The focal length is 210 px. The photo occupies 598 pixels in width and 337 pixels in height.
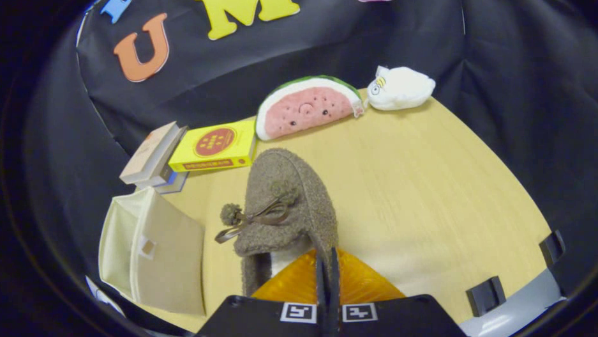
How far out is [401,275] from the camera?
0.234m

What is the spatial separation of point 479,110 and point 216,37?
3.804 feet

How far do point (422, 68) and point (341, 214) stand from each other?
0.816 meters

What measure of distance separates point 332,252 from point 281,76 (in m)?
0.769

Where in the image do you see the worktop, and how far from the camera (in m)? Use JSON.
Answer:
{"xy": [431, 180], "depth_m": 0.341}

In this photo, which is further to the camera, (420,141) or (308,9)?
(308,9)

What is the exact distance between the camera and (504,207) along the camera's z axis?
22.6cm

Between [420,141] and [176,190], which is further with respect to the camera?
[176,190]

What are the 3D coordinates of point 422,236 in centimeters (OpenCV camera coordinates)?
(19.0, 12.9, 26.8)

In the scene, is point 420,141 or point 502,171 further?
point 420,141

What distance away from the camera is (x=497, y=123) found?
511 millimetres

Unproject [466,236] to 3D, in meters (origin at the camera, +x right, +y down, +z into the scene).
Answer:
(0.262, 0.135, 0.232)

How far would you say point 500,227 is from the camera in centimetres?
20.5

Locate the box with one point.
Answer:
(153, 250)

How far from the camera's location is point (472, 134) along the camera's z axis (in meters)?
0.386

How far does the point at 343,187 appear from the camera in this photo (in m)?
0.401

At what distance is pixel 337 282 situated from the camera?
0.096 metres

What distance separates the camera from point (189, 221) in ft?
1.242

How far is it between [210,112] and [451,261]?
0.969 m
